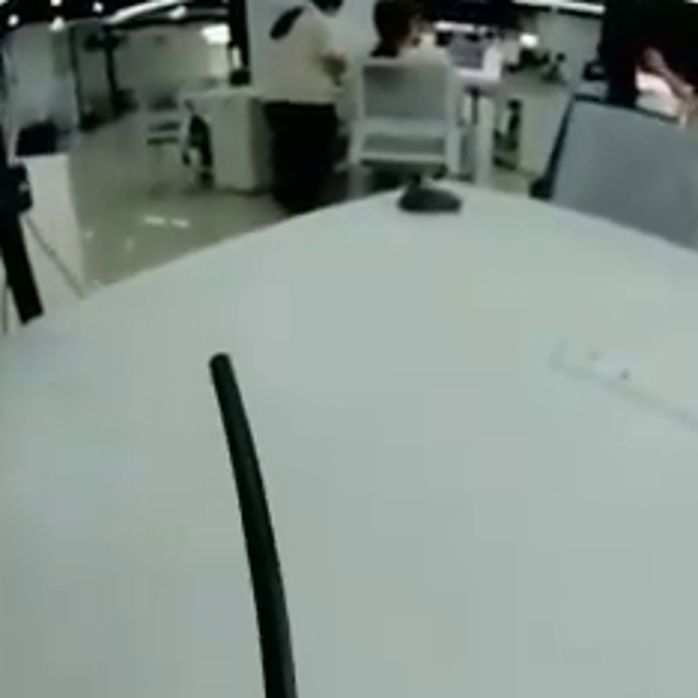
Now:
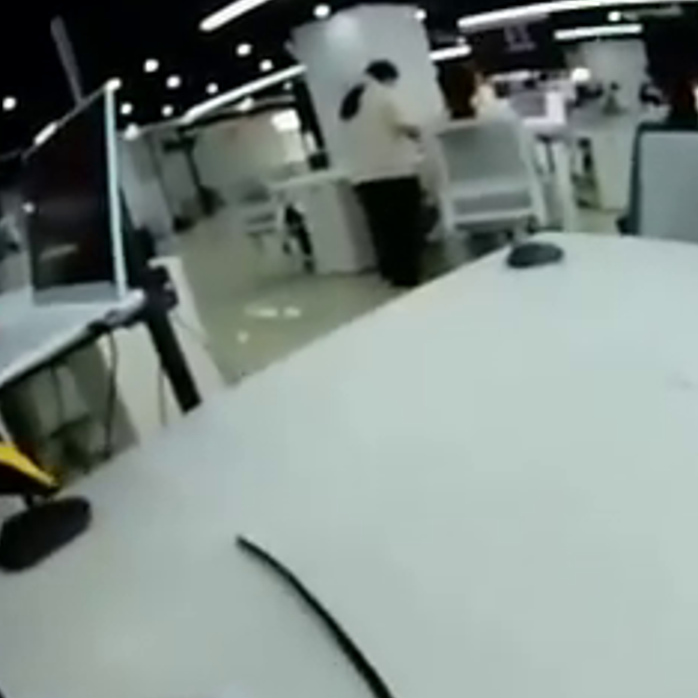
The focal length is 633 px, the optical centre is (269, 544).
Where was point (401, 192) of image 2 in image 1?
[314, 119]
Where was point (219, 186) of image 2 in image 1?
[133, 89]
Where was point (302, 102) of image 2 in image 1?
[236, 18]
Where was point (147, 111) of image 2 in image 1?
[77, 5]
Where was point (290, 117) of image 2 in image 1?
[222, 31]
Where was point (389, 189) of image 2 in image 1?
[301, 114]
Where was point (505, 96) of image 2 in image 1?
[444, 45]
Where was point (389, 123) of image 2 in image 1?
[316, 50]
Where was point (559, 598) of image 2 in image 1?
[373, 603]
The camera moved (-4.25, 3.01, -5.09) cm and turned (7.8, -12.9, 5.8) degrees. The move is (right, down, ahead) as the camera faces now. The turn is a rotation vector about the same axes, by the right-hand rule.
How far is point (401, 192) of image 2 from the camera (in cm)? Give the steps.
Same point in image 1: (314, 119)
Lens distortion: too large to triangulate
Depth ≈ 313.6 cm
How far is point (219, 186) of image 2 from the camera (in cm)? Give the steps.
Same point in image 1: (133, 89)
Lens distortion: too large to triangulate
Depth ≈ 518.1 cm
